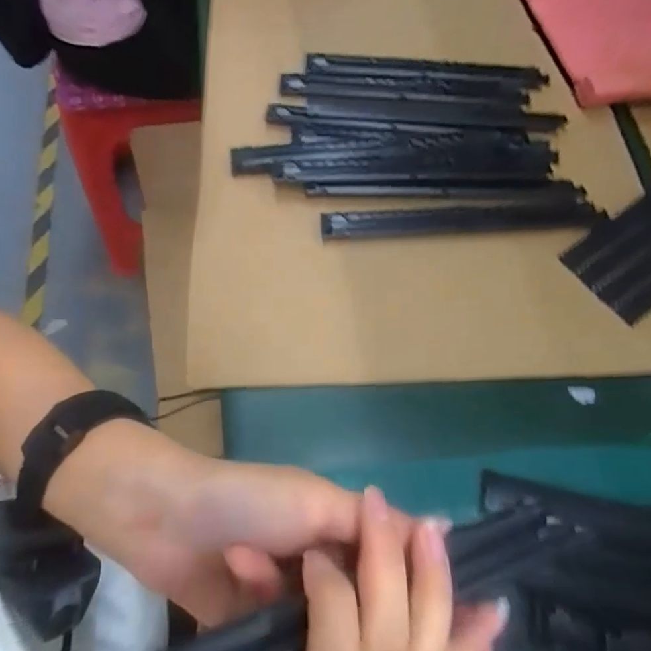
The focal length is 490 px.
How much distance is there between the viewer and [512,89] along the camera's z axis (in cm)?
47.9

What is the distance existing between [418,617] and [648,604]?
0.708ft

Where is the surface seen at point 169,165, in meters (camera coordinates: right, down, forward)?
(-0.269, -0.277, 0.843)

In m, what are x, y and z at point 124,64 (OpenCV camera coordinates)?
(-0.335, -0.436, 0.814)

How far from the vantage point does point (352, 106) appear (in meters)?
0.457

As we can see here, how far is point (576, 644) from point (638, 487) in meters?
0.108

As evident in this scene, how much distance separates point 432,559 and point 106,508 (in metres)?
0.123

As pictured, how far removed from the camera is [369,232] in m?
0.400

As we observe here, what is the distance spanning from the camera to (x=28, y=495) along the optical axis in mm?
216

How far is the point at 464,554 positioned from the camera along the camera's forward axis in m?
0.202

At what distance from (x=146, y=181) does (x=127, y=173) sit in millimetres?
192

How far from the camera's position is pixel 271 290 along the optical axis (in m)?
0.404

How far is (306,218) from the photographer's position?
0.399m

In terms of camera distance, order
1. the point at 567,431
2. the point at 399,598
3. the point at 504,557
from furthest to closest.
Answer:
the point at 567,431 → the point at 504,557 → the point at 399,598

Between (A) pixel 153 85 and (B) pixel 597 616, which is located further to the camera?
(A) pixel 153 85

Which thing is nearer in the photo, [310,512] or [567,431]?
[310,512]

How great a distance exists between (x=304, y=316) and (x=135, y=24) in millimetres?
548

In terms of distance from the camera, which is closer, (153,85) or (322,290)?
(322,290)

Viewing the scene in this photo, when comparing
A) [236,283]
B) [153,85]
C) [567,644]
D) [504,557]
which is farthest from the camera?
[153,85]

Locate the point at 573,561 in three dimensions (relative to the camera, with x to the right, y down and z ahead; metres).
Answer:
(0.147, 0.140, 0.293)

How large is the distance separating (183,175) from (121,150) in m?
0.210

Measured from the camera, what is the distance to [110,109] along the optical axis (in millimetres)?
808

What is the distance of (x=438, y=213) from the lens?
1.333ft
